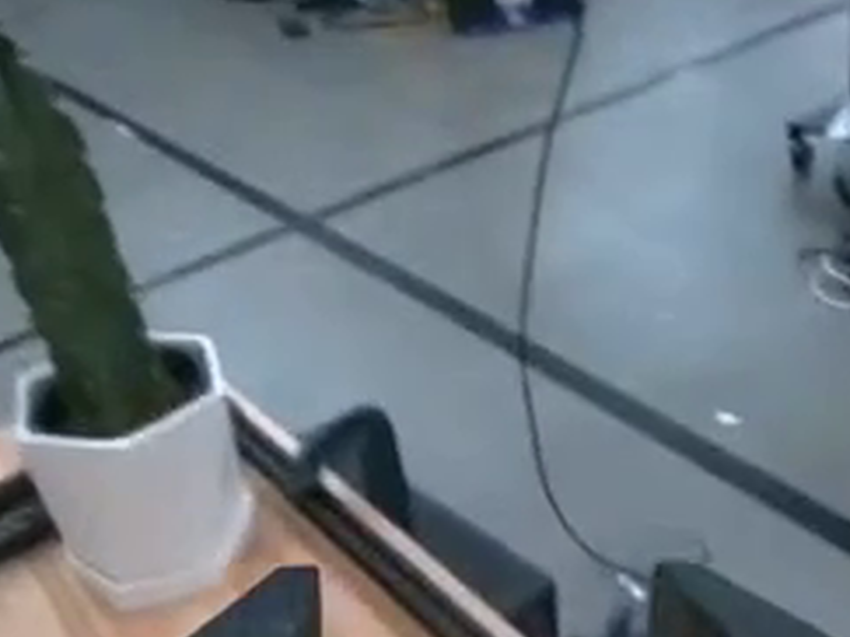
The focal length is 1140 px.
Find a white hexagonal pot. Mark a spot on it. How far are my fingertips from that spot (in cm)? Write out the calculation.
Where the fingertips would meet: at (496, 608), depth ≈ 10.9 cm
White hexagonal pot: at (152, 502), depth ≈ 70.3 cm
Ahead = object depth − fingertip depth = 70.3 − 10.9 = 59.4 cm
Right of the fingertips ≈ -15.5 cm
Down from the fingertips ≈ 3.5 cm
Distance = √(ahead² + right² + down²) = √(59.4² + (-15.5)² + 3.5²) = 61.5 cm
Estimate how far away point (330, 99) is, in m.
4.250
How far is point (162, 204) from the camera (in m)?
3.673
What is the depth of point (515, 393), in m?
2.452
